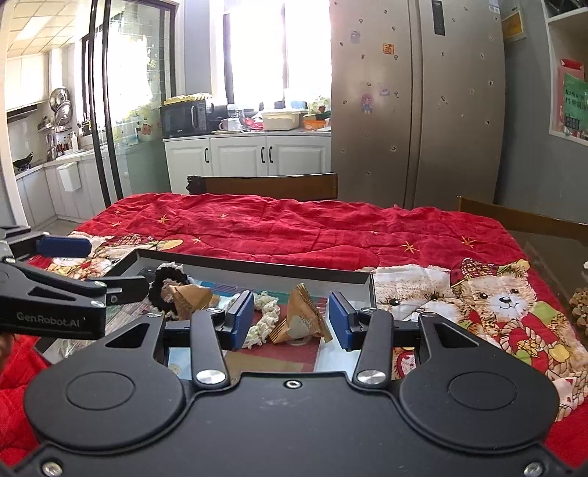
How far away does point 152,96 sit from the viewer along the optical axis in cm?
188.2

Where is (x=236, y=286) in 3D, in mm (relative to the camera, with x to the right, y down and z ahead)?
(-67, 67, 323)

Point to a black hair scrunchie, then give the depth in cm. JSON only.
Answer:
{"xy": [158, 290], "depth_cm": 29.6}

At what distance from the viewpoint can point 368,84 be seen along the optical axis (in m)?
1.131

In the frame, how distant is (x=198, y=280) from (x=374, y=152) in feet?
3.794

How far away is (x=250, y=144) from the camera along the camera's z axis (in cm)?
179.3

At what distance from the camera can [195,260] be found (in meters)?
0.333

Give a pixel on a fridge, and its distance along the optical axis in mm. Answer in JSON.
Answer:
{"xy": [415, 103], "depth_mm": 1105}

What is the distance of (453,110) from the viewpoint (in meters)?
1.060

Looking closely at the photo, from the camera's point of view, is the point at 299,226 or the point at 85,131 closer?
the point at 299,226

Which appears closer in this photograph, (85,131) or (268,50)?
(268,50)

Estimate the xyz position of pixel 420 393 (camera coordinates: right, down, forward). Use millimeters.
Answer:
(28, 35, 46)

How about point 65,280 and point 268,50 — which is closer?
point 65,280

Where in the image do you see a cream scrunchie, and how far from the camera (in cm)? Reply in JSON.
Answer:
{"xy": [263, 319], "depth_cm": 25.5}

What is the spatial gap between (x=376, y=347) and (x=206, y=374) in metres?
0.046

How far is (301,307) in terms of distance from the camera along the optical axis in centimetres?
24.0

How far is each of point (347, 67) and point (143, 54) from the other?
1.716 m

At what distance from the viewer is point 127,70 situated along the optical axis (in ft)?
5.107

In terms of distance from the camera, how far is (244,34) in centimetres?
187.4

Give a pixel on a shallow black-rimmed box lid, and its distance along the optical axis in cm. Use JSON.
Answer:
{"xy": [257, 270], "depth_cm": 31.8}

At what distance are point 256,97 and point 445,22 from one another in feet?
5.280
